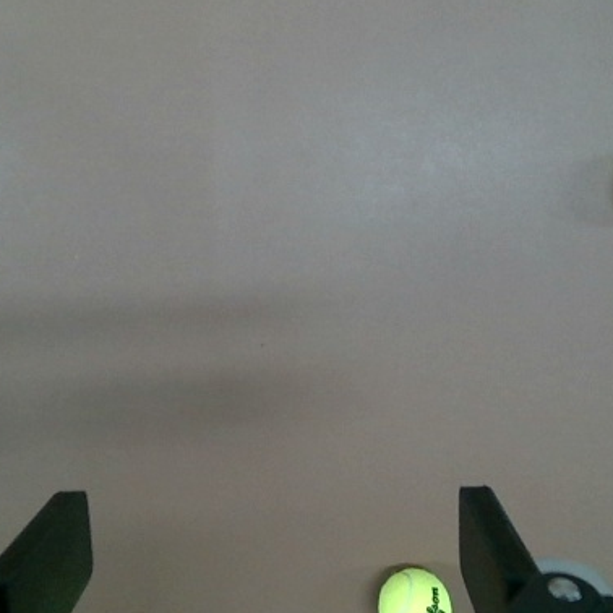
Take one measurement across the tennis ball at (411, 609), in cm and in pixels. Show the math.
Real size ~ 6.7 cm
Opposite edges: (378, 609), (451, 609)
Apparent size = 451 - 378 = 73 px
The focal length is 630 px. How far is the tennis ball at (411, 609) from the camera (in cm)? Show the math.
Distance from the camera = focal length * real size / apparent size = 630 * 6.7 / 73 = 57.8 cm
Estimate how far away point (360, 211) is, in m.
0.585
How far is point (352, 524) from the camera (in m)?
0.613
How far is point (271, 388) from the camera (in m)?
0.602
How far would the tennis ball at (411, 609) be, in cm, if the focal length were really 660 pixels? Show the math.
Distance from the camera = focal length * real size / apparent size = 660 * 6.7 / 73 = 60.6 cm
